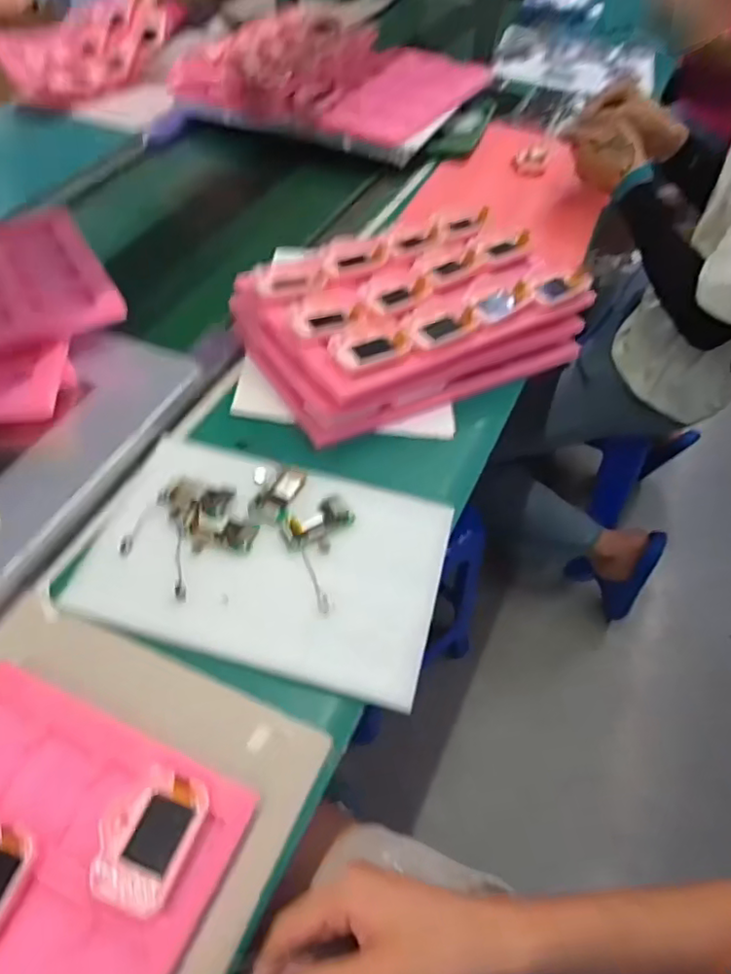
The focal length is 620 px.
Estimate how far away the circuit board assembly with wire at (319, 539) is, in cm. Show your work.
Edge pixels: (325, 497), (325, 615)
Physical size ≈ 11.0 cm
Size in pixels = 615 - 497 = 118 px
Depth = focal length * physical size / size in pixels = 620 * 11.0 / 118 = 57.8 cm
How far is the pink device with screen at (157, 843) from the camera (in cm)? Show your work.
Edge pixels: (175, 773), (111, 908)
Physical size ≈ 9.8 cm
Size in pixels = sqrt((175 - 111)^2 + (908 - 773)^2) = 149 px
Depth = focal length * physical size / size in pixels = 620 * 9.8 / 149 = 40.8 cm
